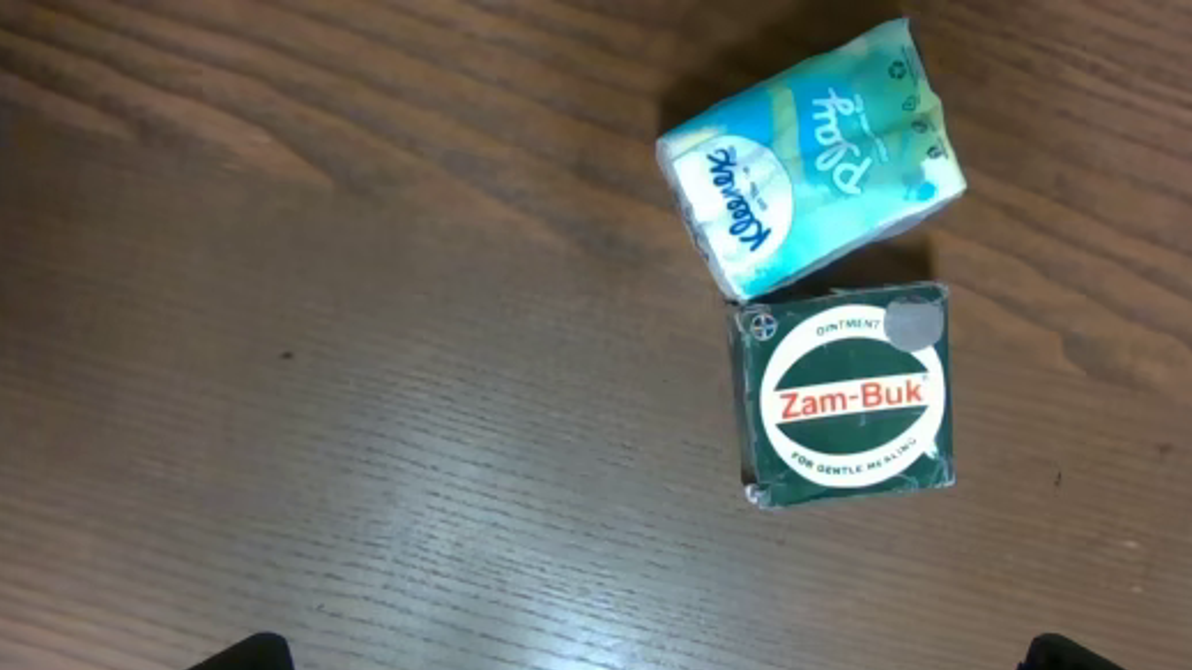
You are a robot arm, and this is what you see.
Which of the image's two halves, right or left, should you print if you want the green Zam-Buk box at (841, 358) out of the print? Left
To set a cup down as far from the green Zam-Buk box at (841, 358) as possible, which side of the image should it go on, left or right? Left
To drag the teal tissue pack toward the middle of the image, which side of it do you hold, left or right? Left
